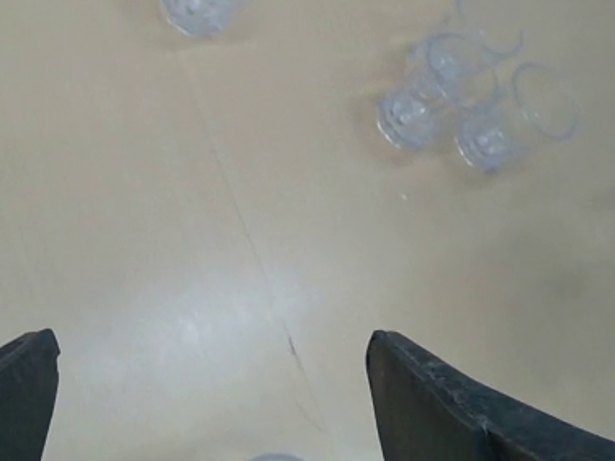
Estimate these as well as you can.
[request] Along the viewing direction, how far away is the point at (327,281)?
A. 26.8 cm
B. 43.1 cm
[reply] B
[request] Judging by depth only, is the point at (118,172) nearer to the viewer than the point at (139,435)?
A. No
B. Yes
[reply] A
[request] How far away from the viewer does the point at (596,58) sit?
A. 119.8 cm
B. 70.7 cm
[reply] B
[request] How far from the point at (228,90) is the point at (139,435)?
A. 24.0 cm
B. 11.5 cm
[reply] A
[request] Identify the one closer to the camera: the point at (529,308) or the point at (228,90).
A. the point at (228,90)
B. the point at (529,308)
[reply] A
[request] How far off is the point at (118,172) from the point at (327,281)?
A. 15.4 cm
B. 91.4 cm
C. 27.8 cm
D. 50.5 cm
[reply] A
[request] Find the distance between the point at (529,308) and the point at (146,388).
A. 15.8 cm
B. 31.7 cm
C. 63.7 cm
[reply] B
